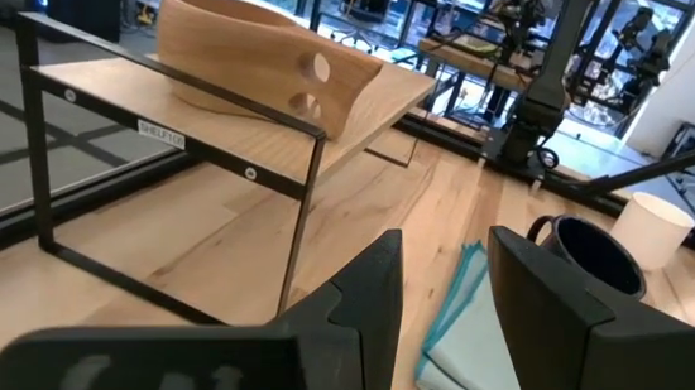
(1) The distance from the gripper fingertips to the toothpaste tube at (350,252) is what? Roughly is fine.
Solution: can't see any toothpaste tube
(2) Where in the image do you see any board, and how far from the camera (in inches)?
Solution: (148,102), 10 inches
